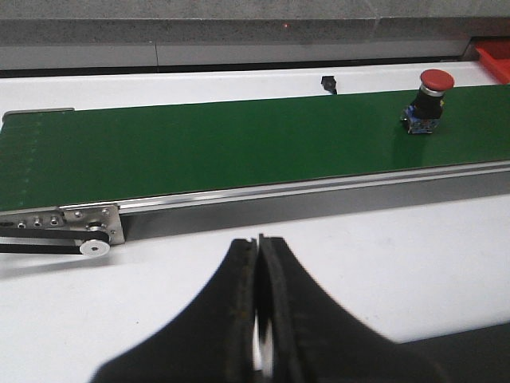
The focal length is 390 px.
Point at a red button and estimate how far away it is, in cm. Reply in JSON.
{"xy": [438, 80], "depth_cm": 45.5}
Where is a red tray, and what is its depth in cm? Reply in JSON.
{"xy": [495, 51], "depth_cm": 76.8}
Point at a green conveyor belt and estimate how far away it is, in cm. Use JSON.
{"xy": [107, 155], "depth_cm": 42.9}
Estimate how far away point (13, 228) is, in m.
0.36
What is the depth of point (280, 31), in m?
0.64
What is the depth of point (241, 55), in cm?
67.0
